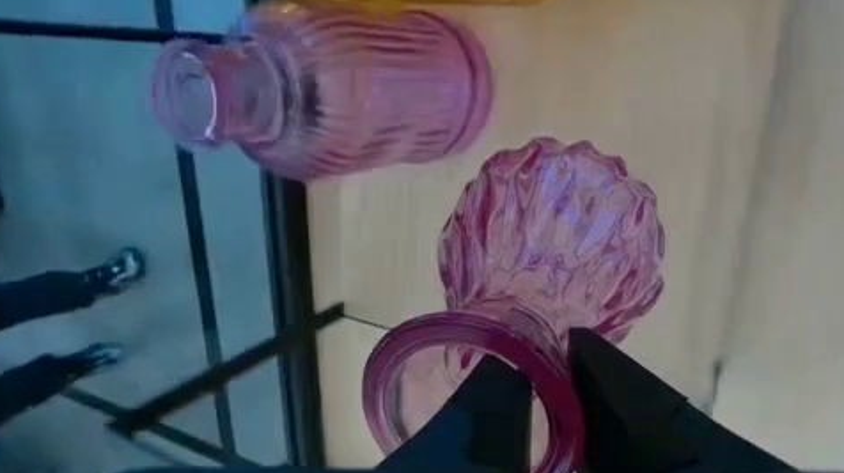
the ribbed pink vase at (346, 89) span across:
57 mm.
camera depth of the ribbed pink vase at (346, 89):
187 mm.
